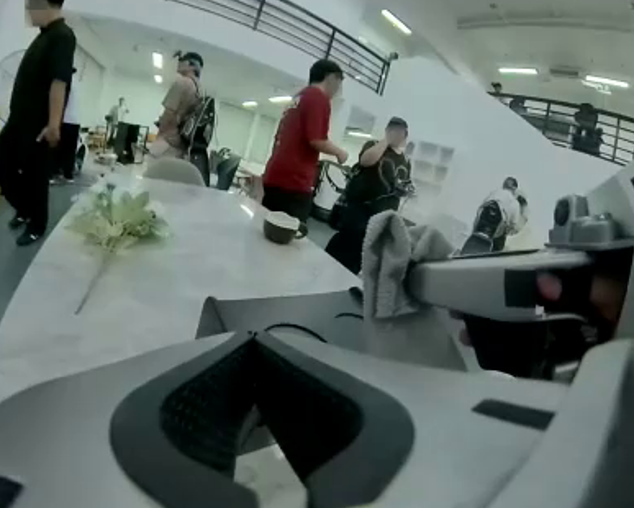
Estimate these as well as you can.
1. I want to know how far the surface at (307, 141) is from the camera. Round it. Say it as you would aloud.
One hundred thirty-eight centimetres
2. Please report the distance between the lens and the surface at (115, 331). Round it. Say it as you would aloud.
Twenty-three centimetres
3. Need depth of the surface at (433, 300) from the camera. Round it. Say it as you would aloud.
Fifteen centimetres
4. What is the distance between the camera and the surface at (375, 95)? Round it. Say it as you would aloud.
Four hundred forty-two centimetres
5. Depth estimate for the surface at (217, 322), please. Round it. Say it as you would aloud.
Twenty-three centimetres
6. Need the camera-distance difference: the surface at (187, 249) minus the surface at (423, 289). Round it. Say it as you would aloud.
Thirty centimetres
